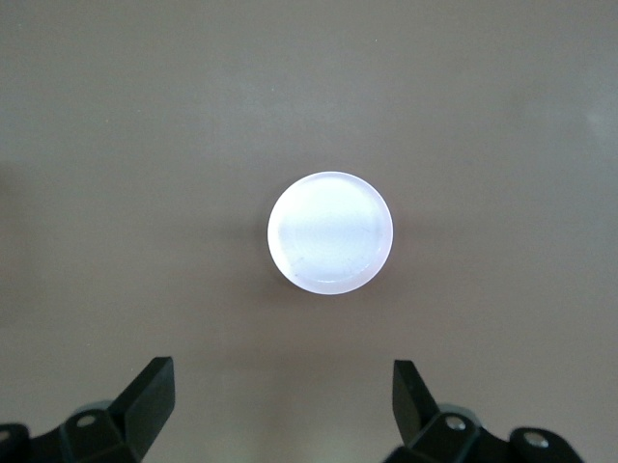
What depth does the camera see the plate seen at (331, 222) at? 565 mm.
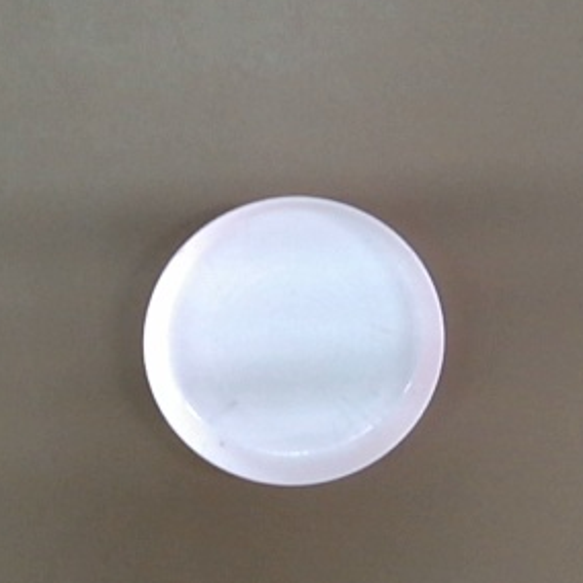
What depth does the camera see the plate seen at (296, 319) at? 501 mm.
